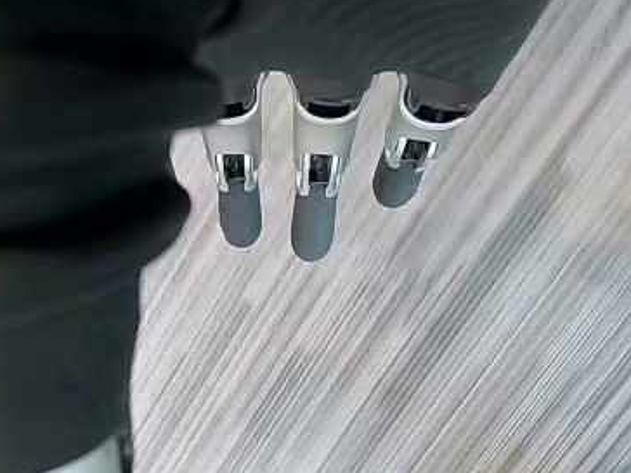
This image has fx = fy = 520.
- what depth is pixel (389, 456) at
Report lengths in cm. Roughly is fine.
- Around 55 cm
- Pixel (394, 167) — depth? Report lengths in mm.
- Around 162 mm
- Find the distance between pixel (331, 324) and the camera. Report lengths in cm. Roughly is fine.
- Around 59 cm
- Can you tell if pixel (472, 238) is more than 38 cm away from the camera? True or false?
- True
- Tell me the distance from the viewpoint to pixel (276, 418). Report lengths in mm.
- Around 605 mm
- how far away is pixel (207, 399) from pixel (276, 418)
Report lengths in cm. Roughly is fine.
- Around 10 cm
